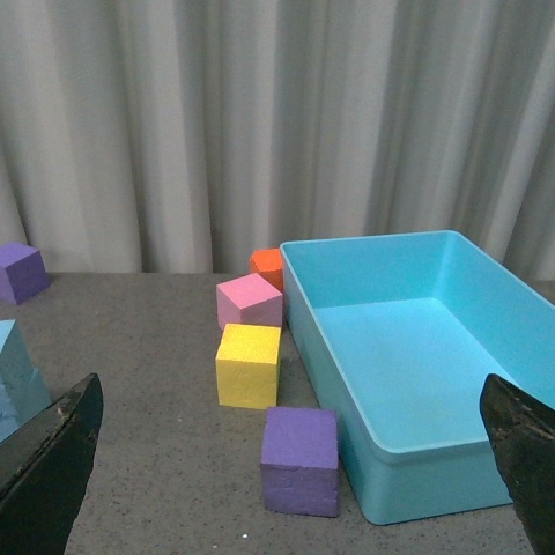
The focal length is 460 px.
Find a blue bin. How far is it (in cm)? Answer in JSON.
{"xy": [401, 320], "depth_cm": 58.3}
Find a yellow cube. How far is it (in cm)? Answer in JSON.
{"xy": [248, 357], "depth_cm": 42.5}
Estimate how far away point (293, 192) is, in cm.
69.0
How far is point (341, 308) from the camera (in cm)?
61.3
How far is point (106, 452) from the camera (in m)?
0.413
